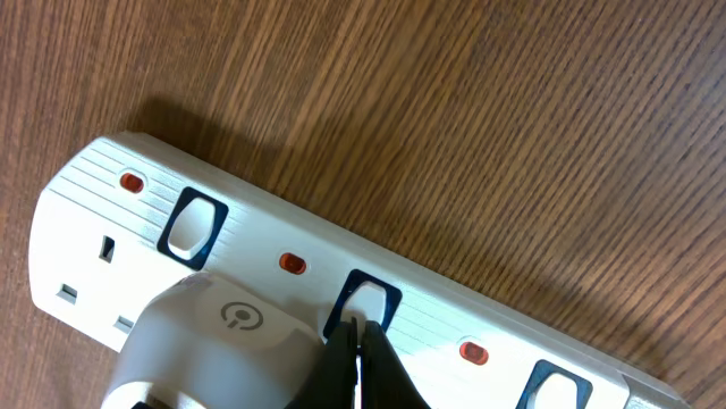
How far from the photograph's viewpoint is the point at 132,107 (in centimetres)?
12.9

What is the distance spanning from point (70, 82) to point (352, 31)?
0.105 m

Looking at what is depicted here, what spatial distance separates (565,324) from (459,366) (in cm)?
4.0

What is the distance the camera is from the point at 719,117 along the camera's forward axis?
0.299 feet

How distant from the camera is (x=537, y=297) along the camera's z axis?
0.371 ft

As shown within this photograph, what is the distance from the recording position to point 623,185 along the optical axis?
0.327 feet

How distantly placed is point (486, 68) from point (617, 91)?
3.4 cm

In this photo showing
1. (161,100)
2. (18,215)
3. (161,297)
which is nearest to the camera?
(161,297)

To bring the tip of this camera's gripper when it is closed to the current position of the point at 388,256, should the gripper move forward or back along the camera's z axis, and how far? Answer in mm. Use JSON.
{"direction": "forward", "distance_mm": 18}

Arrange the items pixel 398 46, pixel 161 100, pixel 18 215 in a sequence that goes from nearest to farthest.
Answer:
1. pixel 398 46
2. pixel 161 100
3. pixel 18 215

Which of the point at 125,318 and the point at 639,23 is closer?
the point at 639,23

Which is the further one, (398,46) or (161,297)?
(398,46)

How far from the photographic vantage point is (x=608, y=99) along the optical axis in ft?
0.314

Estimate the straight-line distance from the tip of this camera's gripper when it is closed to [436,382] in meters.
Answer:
0.026

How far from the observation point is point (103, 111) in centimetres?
13.1

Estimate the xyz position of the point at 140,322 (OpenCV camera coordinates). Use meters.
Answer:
(-0.050, 0.027, 0.083)

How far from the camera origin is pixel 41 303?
125 mm

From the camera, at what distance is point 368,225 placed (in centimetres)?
12.0

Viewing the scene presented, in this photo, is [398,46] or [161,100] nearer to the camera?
[398,46]

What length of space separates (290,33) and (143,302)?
0.310 ft

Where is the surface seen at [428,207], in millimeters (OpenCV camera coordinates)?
(21, 1, 114)

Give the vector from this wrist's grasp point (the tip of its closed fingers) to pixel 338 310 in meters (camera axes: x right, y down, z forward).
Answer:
(-0.006, -0.005, 0.009)

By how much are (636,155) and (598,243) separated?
0.026m

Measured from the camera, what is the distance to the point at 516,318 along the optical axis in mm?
108

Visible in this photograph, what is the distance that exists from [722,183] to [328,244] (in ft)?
0.343

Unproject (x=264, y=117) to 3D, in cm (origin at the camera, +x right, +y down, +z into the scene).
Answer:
(-3.0, -2.8, 11.9)

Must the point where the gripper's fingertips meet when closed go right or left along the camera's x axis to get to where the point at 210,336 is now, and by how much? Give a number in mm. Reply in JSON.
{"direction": "left", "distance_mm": 30}
